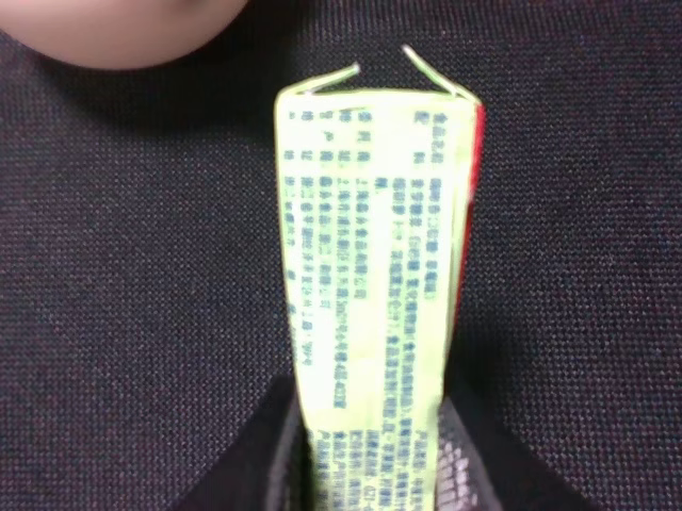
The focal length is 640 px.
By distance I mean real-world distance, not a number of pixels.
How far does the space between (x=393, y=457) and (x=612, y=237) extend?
0.102 m

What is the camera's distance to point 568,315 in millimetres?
167

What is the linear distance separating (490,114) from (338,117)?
108 mm

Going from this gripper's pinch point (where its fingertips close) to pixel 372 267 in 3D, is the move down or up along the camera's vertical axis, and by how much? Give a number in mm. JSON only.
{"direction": "up", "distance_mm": 30}

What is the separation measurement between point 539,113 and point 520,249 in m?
0.039

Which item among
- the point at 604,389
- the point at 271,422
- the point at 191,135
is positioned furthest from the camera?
the point at 191,135

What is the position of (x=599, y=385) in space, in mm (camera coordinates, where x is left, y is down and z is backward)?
(-66, 32, -163)

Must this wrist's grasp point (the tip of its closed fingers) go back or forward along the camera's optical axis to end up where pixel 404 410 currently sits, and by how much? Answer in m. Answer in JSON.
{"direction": "back", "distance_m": 0.023}

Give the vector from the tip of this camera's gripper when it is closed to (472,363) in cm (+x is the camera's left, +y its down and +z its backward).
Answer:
(-3.0, -0.4, -4.6)

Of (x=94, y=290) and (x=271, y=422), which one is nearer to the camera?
(x=271, y=422)

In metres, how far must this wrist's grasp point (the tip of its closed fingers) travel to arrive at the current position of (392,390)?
0.027

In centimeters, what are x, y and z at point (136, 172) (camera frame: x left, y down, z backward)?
(5.8, -2.5, -18.5)

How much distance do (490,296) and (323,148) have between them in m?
0.099

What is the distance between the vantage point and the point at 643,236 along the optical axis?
0.556ft

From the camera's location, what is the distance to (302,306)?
9.1 cm

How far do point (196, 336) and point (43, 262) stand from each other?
0.050m

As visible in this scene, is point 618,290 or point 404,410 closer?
point 404,410

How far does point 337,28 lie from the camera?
18.8cm

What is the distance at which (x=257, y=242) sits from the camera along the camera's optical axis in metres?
0.178

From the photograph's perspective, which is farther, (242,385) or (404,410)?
(242,385)

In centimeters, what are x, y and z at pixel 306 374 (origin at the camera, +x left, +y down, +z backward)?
(0.5, 1.7, -9.4)

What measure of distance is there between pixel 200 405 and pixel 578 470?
97mm

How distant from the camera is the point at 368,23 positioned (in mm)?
187

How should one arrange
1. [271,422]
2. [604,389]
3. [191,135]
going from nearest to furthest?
[271,422] → [604,389] → [191,135]

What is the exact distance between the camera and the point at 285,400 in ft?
0.315

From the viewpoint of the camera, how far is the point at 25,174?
189mm

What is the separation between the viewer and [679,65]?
177mm
